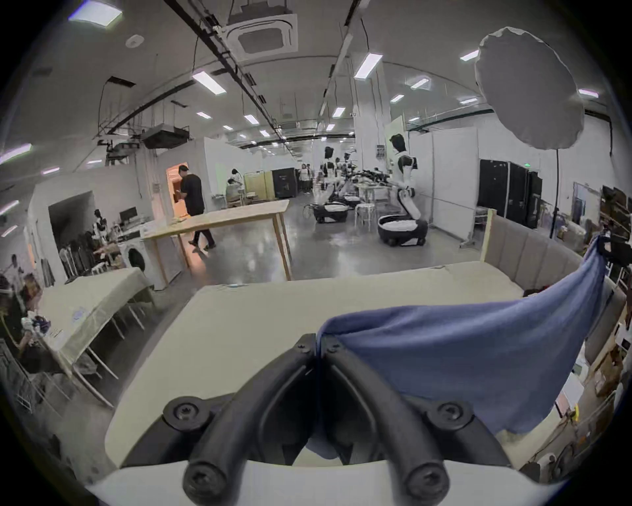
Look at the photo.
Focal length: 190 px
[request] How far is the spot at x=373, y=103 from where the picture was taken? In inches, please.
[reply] 170.1 in
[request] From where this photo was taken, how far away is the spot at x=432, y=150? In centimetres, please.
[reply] 257.9 cm
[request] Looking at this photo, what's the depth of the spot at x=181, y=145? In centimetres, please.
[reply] 490.8 cm
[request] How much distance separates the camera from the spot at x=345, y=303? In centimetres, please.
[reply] 85.6 cm
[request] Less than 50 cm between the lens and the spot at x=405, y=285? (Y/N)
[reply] N
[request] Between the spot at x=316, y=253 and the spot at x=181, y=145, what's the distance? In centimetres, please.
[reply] 668.0 cm
